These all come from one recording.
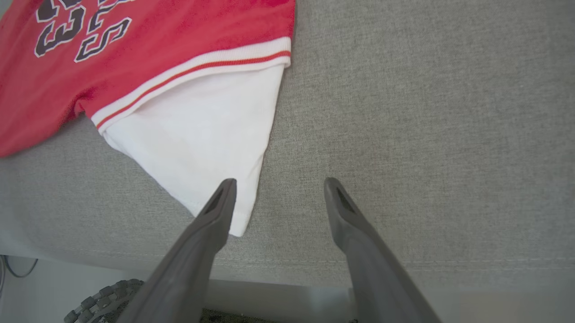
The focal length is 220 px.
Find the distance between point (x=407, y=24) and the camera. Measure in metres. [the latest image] 0.125 metres
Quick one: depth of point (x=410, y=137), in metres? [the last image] 0.123 metres
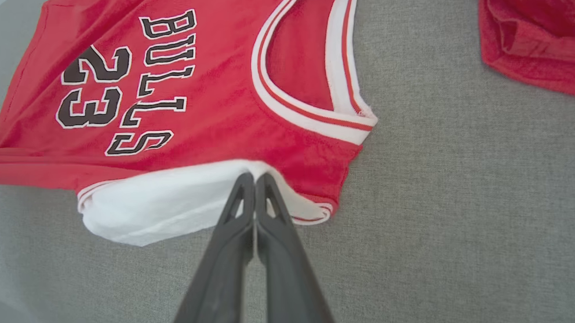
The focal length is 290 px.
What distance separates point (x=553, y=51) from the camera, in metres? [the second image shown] 0.158 metres
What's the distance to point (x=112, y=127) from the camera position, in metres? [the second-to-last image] 0.155 metres
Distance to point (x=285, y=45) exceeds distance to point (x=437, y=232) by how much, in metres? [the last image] 0.047 metres
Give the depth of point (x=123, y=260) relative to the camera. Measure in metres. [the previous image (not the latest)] 0.189 metres
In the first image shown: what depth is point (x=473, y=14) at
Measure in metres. 0.117 metres
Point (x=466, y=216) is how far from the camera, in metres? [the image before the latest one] 0.120 metres
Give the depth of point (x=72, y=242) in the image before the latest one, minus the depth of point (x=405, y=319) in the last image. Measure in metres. 0.030 metres
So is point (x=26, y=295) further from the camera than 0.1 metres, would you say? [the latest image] yes
